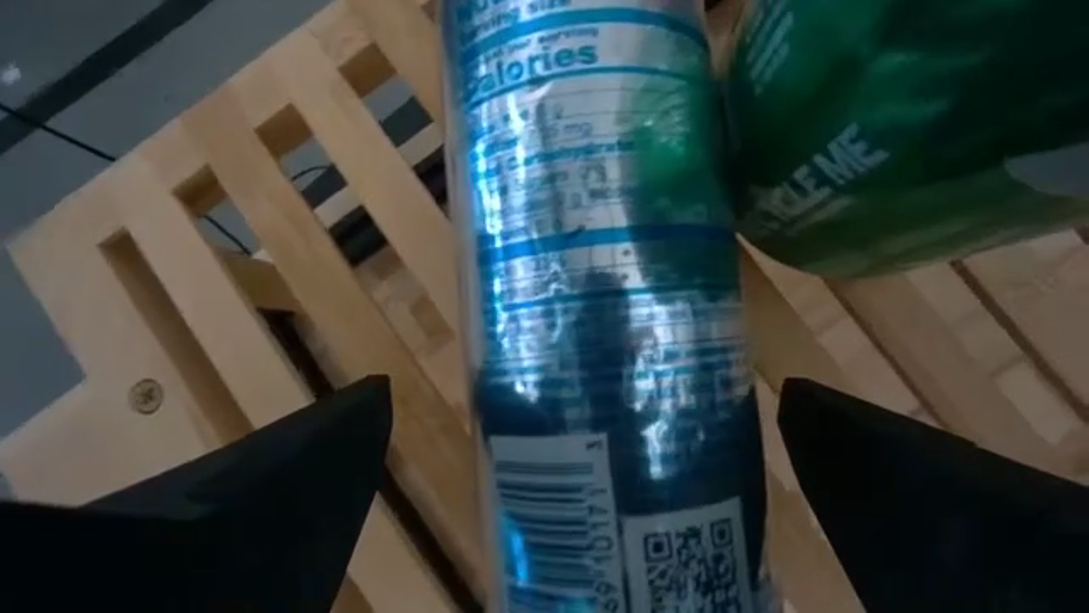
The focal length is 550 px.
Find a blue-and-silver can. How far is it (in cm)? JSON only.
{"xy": [586, 292], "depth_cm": 8.0}
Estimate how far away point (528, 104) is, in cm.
8.3
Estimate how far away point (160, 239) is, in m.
0.141
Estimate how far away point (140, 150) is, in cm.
14.3
